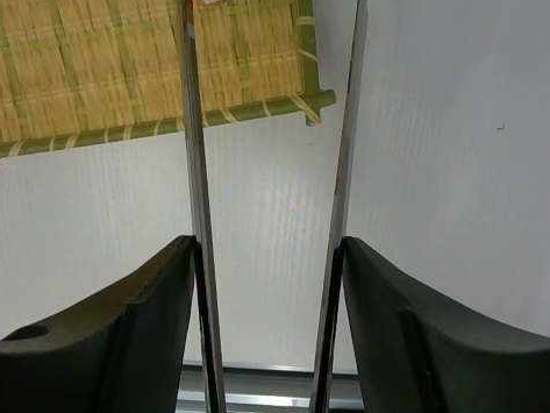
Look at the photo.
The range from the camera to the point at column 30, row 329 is 7.7 cm.
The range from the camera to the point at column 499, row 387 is 5.0 cm.
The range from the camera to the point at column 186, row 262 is 13.3 cm.
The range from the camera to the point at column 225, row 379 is 35.0 cm.
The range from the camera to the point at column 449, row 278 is 31.5 cm.
